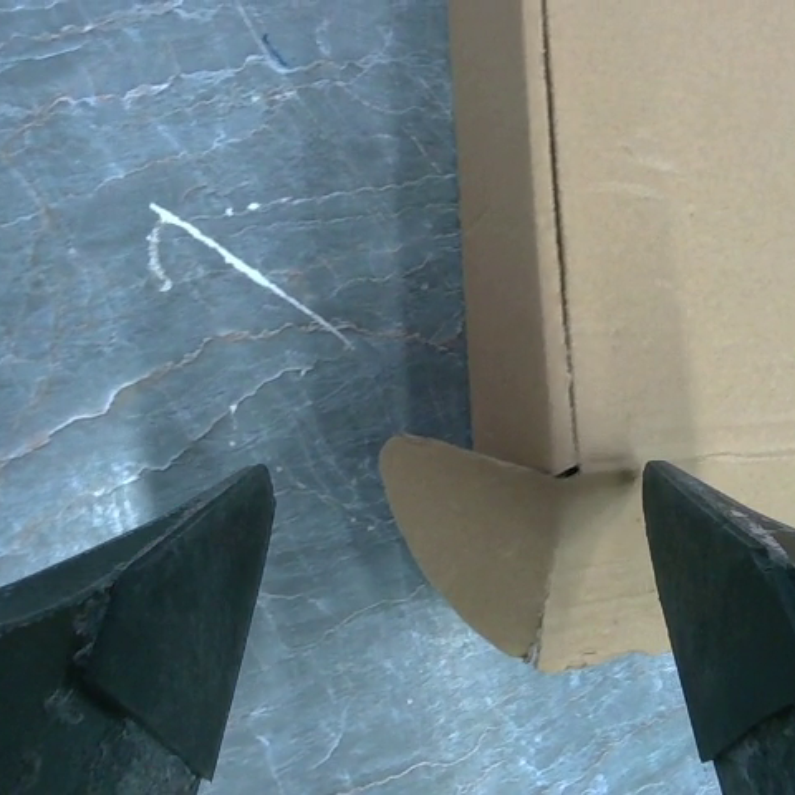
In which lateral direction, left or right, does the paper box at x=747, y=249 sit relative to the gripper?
right
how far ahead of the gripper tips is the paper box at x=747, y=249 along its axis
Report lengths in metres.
approximately 0.055 m
